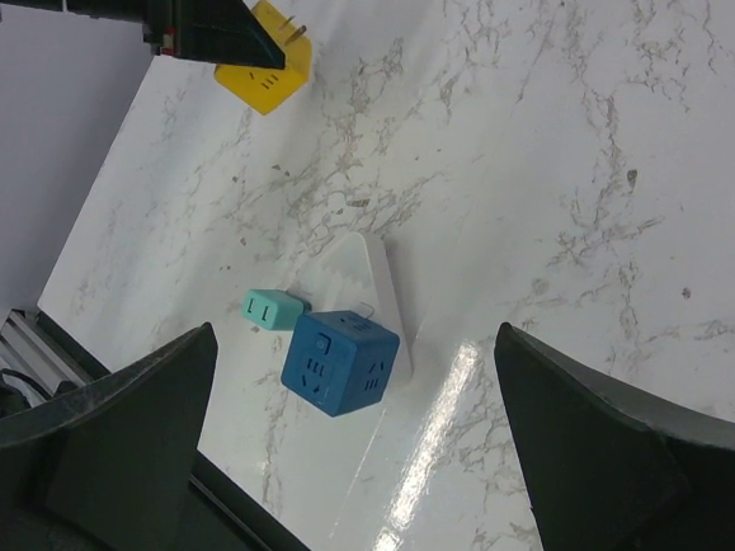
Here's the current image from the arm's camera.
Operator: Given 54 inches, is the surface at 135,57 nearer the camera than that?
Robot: Yes
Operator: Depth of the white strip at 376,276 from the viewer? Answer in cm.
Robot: About 41.2 centimeters
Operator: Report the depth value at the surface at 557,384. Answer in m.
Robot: About 0.104 meters
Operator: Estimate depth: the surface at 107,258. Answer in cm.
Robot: About 67.4 centimeters
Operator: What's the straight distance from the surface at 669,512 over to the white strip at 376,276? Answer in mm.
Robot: About 347 millimeters
